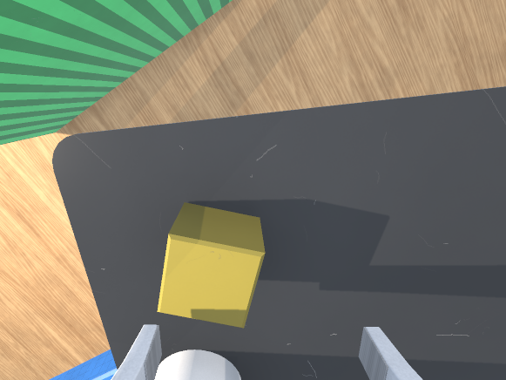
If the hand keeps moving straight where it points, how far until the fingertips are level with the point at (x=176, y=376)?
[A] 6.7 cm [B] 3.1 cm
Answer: [B]
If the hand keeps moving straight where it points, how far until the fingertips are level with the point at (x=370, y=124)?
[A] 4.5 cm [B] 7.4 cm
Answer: [A]
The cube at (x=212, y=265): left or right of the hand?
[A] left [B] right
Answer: [A]
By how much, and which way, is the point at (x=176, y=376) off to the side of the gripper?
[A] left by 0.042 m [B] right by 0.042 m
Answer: [A]
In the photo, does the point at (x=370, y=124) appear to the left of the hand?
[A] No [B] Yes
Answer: [A]
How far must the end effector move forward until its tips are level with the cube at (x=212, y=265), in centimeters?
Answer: 0.9 cm.
